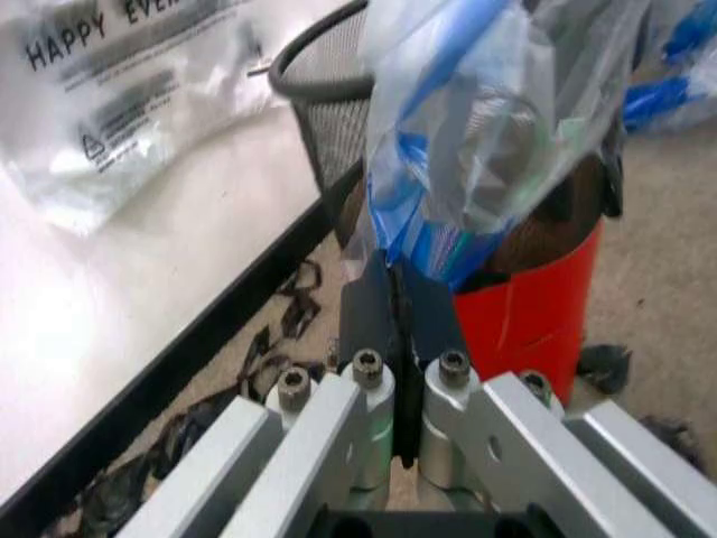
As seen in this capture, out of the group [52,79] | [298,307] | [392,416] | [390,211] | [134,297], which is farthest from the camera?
[298,307]

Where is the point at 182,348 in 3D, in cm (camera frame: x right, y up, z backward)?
(-21.8, -7.1, -45.2)

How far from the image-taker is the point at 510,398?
2.94 inches

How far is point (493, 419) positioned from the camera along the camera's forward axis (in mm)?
75

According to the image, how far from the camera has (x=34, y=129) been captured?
0.933 ft

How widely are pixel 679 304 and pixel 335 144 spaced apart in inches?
14.87

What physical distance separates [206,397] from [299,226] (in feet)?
0.706

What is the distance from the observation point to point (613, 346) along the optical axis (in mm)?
344

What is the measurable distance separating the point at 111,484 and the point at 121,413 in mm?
56

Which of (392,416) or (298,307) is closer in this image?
(392,416)

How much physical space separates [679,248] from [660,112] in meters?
0.197

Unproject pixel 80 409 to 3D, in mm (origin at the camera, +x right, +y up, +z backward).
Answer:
(-282, -105, -367)

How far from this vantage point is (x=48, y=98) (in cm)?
28.9

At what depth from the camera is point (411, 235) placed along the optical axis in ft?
0.436

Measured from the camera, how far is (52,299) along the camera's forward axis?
0.329 meters

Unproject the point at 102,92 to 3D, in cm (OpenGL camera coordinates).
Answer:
(-22.3, 11.8, -31.6)

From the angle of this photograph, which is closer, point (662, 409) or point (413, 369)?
point (413, 369)

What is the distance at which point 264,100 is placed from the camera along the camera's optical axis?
41.0cm

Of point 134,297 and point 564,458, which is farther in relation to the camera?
point 134,297

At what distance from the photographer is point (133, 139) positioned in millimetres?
340

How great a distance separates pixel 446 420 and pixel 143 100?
36.4cm

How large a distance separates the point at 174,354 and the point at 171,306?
0.181 ft

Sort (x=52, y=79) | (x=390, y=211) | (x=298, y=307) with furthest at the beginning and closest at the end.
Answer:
(x=298, y=307) → (x=52, y=79) → (x=390, y=211)
